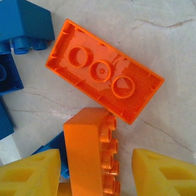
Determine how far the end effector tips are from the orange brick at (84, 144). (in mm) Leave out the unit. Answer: 12
